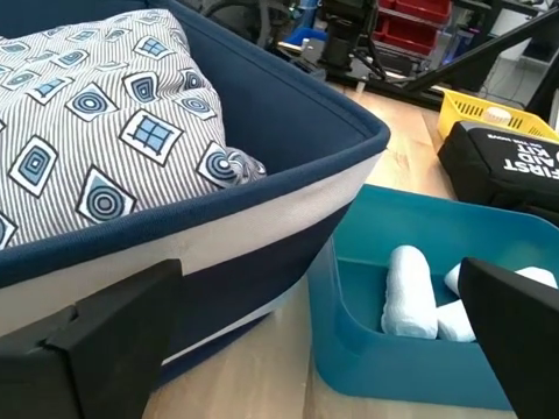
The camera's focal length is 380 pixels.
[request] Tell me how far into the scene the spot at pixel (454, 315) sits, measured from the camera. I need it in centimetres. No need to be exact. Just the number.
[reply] 23
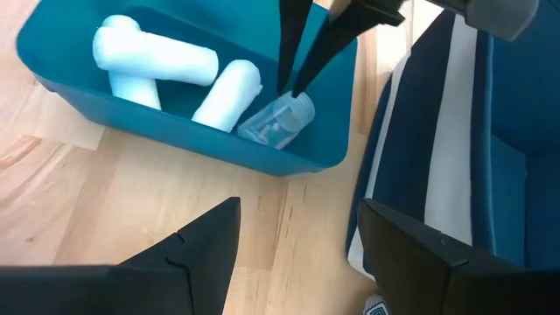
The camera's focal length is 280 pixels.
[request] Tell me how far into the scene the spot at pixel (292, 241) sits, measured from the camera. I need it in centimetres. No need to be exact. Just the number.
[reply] 23
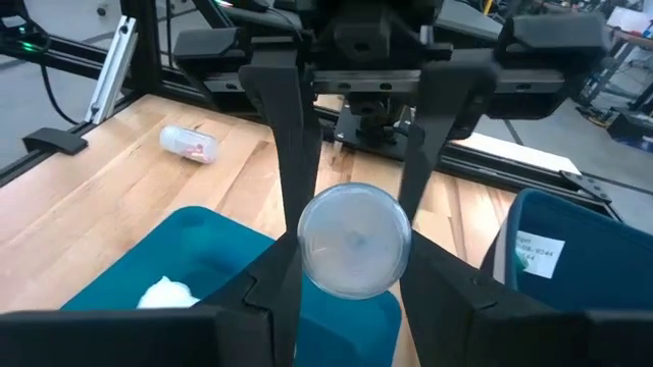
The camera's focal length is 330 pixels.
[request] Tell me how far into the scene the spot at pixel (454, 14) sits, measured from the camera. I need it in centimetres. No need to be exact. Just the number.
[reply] 84
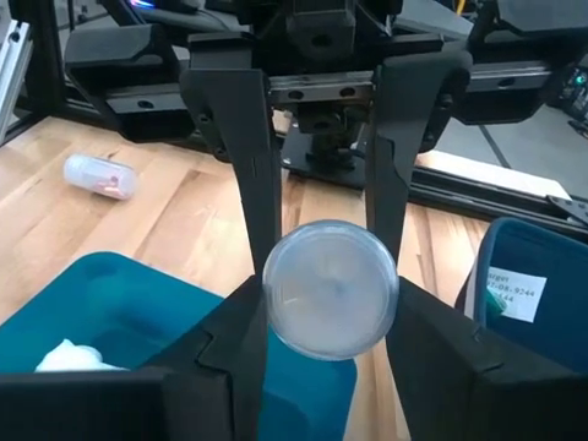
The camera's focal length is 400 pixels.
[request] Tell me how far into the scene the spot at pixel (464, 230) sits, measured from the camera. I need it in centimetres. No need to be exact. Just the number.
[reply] 49
